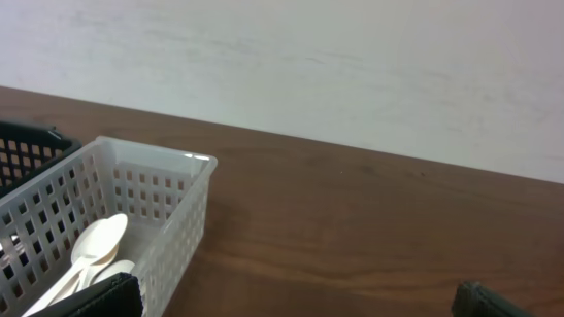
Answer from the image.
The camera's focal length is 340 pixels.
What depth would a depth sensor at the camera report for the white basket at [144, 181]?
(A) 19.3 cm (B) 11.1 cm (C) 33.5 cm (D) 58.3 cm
(C) 33.5 cm

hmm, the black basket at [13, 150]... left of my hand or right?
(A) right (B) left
(B) left

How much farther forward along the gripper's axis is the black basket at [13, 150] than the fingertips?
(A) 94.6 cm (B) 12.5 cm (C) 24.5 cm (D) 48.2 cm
(C) 24.5 cm

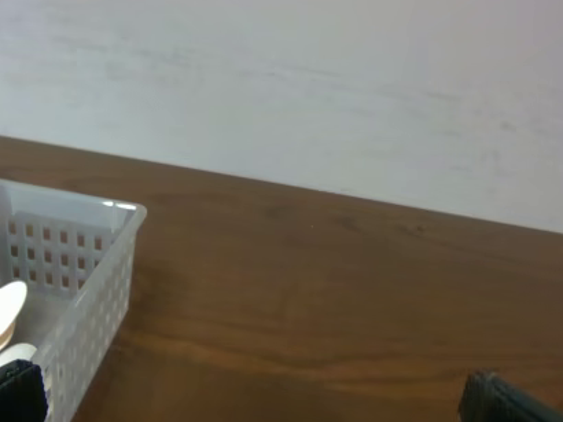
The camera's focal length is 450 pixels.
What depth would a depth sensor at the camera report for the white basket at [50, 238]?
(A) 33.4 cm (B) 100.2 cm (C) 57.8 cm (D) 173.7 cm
(A) 33.4 cm

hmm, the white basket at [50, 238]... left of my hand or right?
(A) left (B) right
(A) left

